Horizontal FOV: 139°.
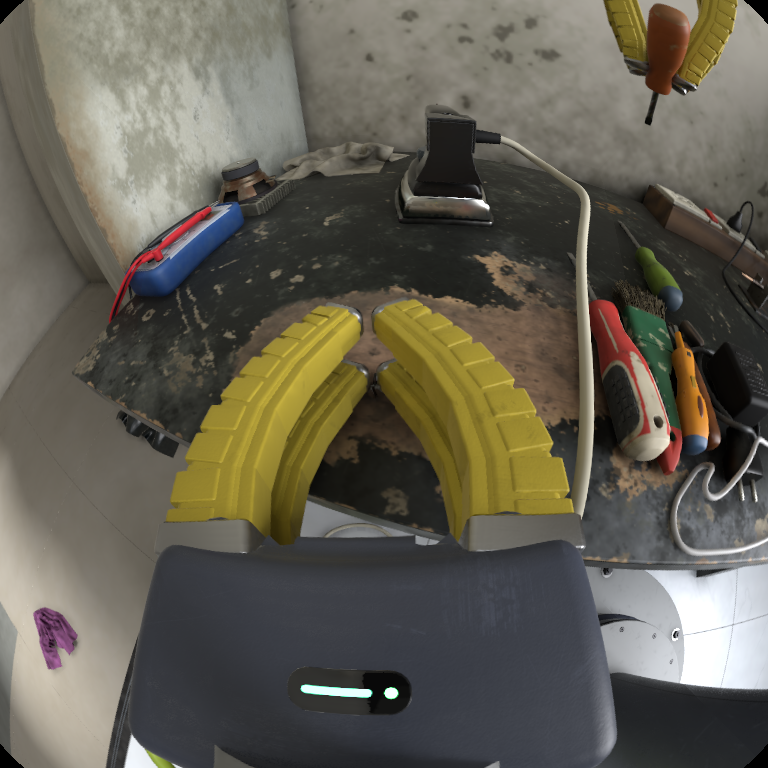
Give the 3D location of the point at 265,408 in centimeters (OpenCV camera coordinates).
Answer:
(-3.4, 0.7, 8.8)

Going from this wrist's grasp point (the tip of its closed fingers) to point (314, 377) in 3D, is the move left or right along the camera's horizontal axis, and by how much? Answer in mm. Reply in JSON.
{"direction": "left", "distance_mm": 18}

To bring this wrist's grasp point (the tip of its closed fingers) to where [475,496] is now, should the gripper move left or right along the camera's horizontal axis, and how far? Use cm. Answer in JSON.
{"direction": "right", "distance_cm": 2.6}

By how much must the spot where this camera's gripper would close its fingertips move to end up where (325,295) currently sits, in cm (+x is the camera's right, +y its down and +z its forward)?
(-3.6, -4.7, 7.5)

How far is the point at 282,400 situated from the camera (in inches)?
3.57

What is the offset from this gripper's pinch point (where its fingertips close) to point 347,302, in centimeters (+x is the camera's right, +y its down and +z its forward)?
(-1.9, -3.9, 6.8)

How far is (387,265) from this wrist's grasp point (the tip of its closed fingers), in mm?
121

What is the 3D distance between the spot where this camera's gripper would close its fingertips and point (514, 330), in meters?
0.102

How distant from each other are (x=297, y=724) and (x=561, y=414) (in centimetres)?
17.1

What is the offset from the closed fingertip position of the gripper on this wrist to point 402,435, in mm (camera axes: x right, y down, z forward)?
(15, 42, 7)

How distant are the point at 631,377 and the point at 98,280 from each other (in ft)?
6.980

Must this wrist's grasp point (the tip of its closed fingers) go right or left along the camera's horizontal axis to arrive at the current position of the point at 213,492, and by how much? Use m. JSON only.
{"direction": "left", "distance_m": 0.034}

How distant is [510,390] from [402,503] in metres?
0.075

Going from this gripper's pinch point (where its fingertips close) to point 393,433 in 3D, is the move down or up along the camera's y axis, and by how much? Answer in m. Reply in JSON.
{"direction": "down", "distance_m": 0.041}

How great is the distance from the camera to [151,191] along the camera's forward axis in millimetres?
258

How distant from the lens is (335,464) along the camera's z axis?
14.5cm

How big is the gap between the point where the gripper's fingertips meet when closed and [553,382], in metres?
0.107

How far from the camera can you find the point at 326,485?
0.457 ft

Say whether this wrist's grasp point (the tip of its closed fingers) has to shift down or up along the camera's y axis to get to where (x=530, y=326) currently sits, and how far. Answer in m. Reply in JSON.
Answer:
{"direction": "up", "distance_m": 0.021}

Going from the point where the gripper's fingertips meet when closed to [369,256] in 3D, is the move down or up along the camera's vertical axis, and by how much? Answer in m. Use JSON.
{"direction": "up", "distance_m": 0.089}
